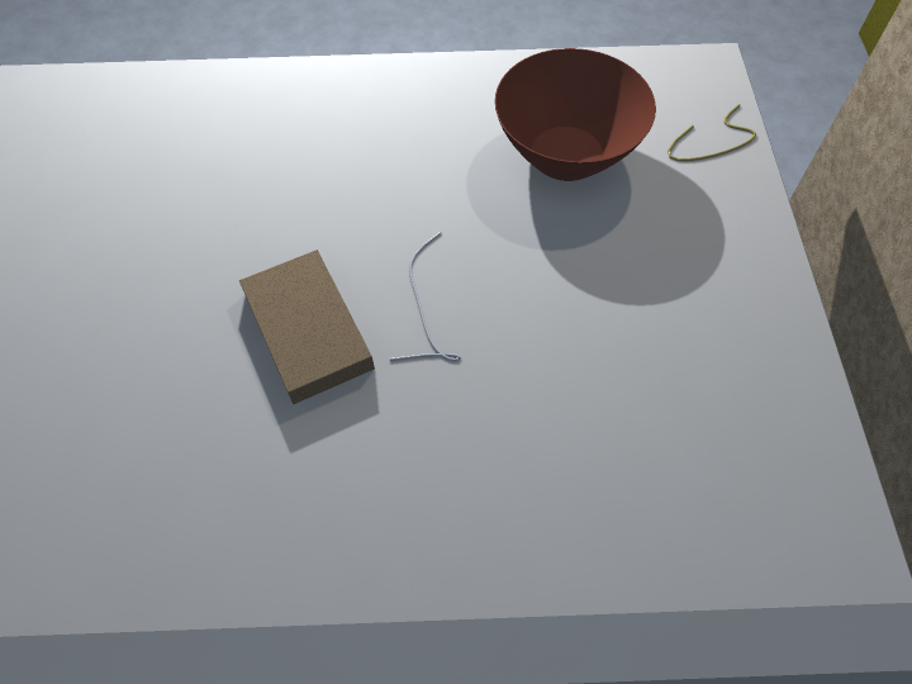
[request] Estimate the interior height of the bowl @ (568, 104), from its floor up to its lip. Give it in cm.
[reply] 9
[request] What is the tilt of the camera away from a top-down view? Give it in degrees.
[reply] 30
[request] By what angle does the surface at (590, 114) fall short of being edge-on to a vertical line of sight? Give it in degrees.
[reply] 35
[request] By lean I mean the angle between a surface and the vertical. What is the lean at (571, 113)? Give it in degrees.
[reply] 36
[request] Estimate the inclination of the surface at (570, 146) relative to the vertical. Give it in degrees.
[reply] 90
